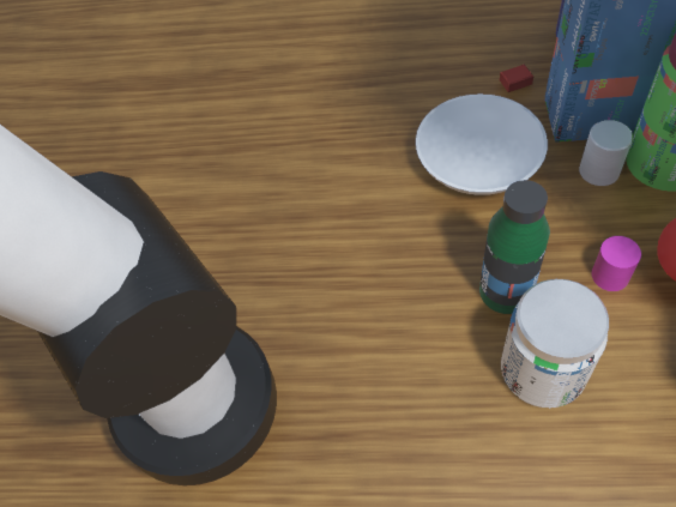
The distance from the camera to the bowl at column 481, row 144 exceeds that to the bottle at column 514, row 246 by 18.2 centimetres.
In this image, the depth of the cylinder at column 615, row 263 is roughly 58.5 centimetres.
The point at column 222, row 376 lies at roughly 52.2 centimetres from the camera.
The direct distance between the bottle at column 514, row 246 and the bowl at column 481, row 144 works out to 21.0 centimetres.
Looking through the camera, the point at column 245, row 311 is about 63.7 centimetres away.
